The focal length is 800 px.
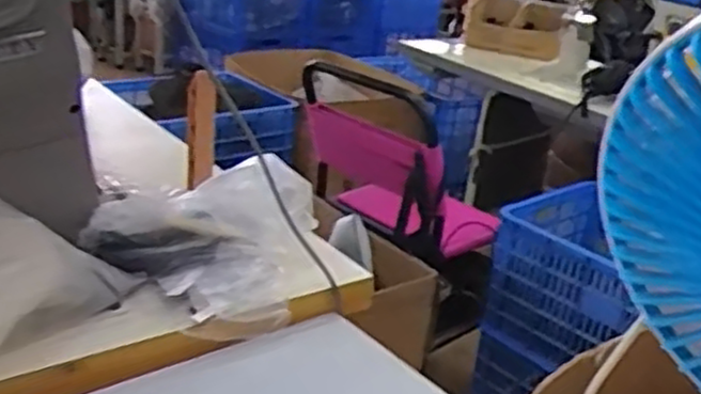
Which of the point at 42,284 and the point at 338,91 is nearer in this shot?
the point at 42,284

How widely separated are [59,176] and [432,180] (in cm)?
84.8

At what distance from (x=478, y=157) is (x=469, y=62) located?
0.311 metres

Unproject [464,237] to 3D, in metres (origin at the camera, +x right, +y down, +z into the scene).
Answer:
(0.258, 0.092, 1.801)

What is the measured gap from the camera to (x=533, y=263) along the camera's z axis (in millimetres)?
1735

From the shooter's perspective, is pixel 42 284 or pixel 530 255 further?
pixel 530 255

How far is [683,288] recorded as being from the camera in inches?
10.60

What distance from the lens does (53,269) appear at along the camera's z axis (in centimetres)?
79.3

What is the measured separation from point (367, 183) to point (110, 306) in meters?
1.145

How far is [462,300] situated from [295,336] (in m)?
0.983

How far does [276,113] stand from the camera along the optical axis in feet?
6.989

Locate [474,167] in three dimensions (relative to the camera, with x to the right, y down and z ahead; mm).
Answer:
(382, -92, 2436)

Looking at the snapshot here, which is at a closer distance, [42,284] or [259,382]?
[42,284]

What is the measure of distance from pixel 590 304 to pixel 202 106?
96.0 centimetres

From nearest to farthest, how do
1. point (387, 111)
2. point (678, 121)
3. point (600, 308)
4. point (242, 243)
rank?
1. point (678, 121)
2. point (242, 243)
3. point (600, 308)
4. point (387, 111)

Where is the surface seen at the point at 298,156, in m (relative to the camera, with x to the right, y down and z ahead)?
(-0.128, -0.100, 1.979)

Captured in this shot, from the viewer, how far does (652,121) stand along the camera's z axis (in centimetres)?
24.4

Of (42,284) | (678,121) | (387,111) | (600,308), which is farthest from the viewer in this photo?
(387,111)

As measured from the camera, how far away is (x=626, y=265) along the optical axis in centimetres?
28.6

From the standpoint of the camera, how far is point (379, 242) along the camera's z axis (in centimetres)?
148.4

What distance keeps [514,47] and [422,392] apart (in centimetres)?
181.4

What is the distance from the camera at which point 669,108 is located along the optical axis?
0.233m

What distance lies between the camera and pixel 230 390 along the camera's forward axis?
0.854 metres
